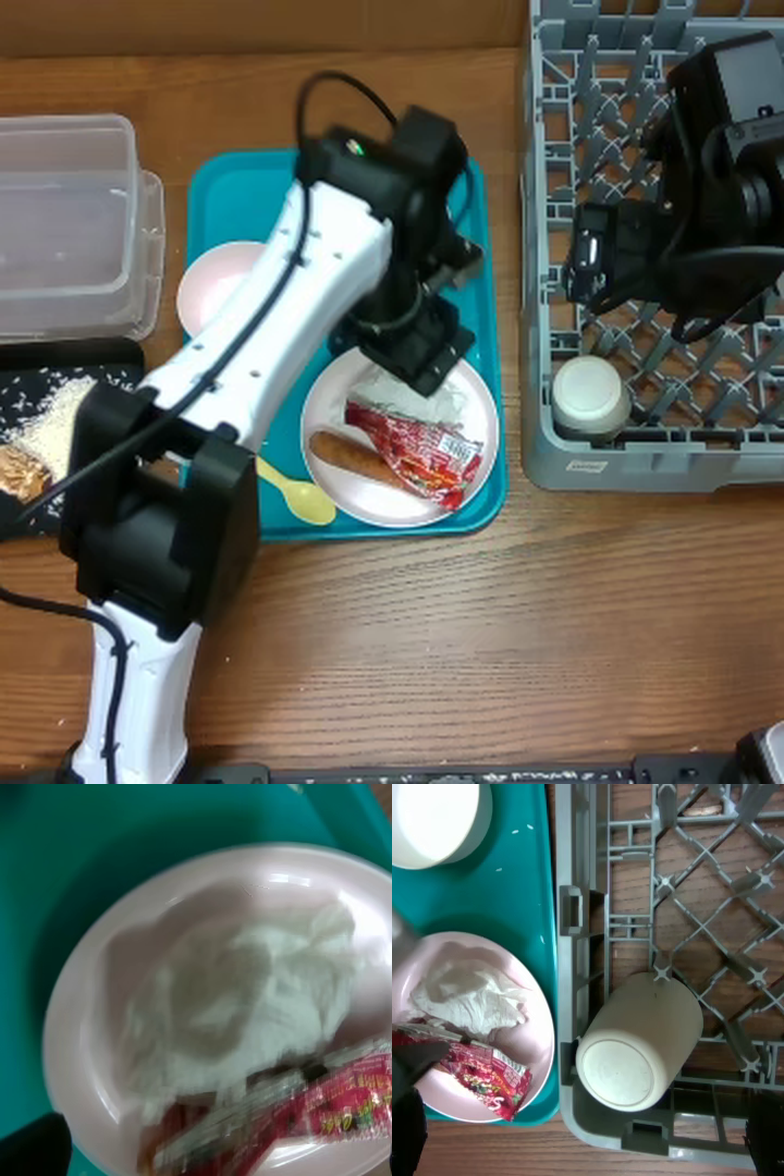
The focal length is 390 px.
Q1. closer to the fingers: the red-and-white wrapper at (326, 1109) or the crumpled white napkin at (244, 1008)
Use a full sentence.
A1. In the comparison of the red-and-white wrapper at (326, 1109) and the crumpled white napkin at (244, 1008), the gripper's nearest is the crumpled white napkin.

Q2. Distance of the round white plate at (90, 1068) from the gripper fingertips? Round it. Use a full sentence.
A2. The separation between the fingertips and the round white plate at (90, 1068) measures 4 in.

